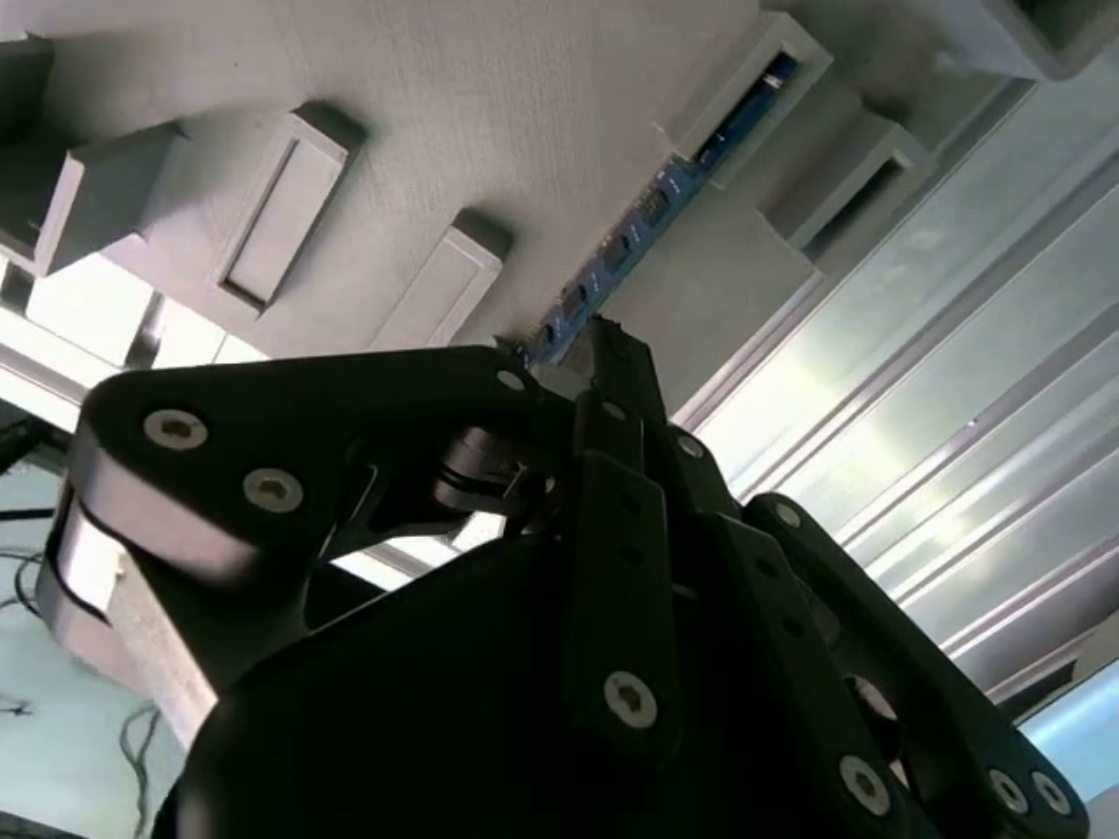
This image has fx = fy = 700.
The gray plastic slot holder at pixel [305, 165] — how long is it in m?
0.058 m
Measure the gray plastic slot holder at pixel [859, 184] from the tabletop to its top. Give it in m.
0.027 m
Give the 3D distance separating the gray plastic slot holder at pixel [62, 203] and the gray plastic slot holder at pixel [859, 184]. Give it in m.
0.181 m
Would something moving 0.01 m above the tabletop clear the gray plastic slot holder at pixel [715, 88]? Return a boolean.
False
